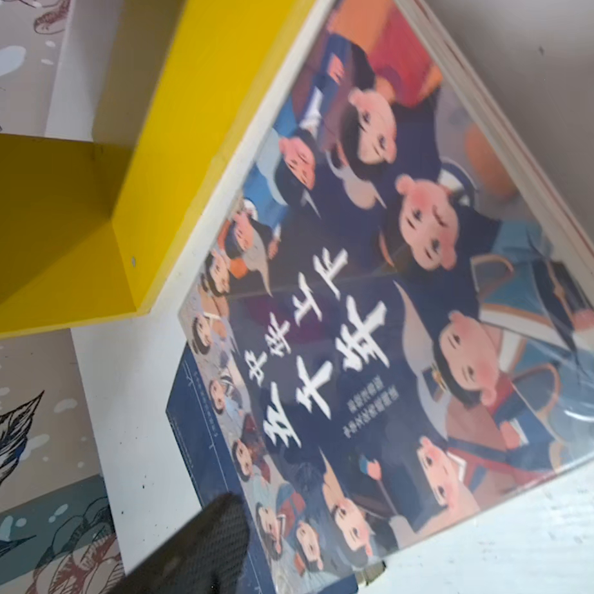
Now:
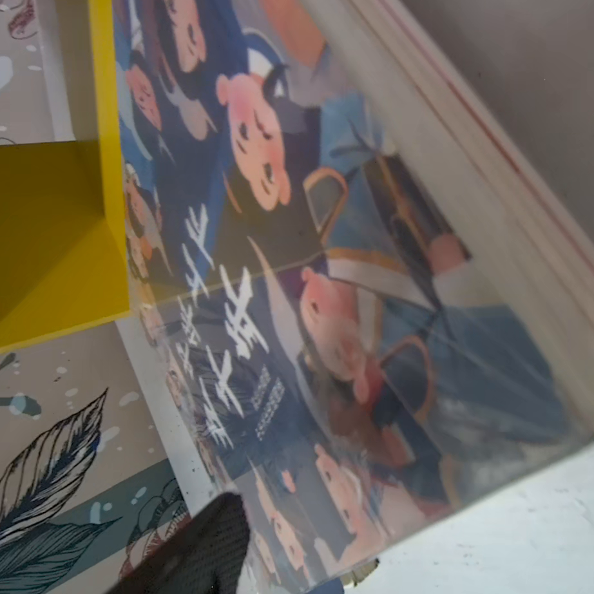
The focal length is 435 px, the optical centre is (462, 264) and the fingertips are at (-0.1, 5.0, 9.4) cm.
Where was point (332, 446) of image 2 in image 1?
[443, 438]
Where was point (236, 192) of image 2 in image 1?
[391, 250]
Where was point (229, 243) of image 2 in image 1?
[367, 282]
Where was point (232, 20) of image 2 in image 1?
[432, 148]
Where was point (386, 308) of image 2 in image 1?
[528, 345]
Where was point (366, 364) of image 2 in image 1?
[498, 379]
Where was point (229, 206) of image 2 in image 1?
[379, 257]
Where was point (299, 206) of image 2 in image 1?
[462, 272]
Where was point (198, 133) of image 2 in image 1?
[361, 202]
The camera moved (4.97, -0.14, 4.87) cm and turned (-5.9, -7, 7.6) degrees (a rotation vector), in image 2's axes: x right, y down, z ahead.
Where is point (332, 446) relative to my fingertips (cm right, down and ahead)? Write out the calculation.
Same point in image 1: (443, 438)
Lens distortion: small
With the camera's turn undone = (443, 438) rotated by (5.9, 7, -7.6) degrees = (515, 386)
Disparity in x = 515 − 332 = 183 px
Pixels from centre = 515 − 462 = 53 px
Depth = (focal length × move right − pixels from centre × move ahead) / disparity = (435 × 4.97 − 53 × 4.87) / 183 = (2161.95 − 258.11) / 183 = 1903.84 / 183 = 10.4 cm
Right of the camera ≈ -3.1 cm
Down from the camera ≈ 4.1 cm
From the fingertips = (right, down, depth) − fingertips = (-3.1, 4.1, 10.4) − (-0.1, 5.0, 9.4) = (-3.0, -0.9, 1.0) cm
Between the fingers? maybe
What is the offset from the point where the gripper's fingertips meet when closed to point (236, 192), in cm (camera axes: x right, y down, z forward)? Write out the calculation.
Same point in image 1: (391, 250)
Lens distortion: small
With the camera's turn undone = (391, 250) rotated by (5.9, 7, -7.6) degrees = (440, 211)
Disparity in x = 440 − 236 = 204 px
Pixels from centre = 440 − 462 = -22 px
Depth = (focal length × move right − pixels from centre × move ahead) / disparity = (435 × 4.97 − (-22) × 4.87) / 204 = (2161.95 − (-107.14)) / 204 = 2269.09 / 204 = 11.1 cm
Right of the camera = (x − centre x) × depth / focal length = (236 − 462) × 11.1 / 435 = -5.8 cm
Down from the camera = (y − centre y) × depth / focal length = (192 − 264) × 11.1 / 435 = -1.8 cm
From the fingertips = (right, down, depth) − fingertips = (-5.8, -1.8, 11.1) − (-0.1, 5.0, 9.4) = (-5.7, -6.8, 1.7) cm
Between the fingers? no
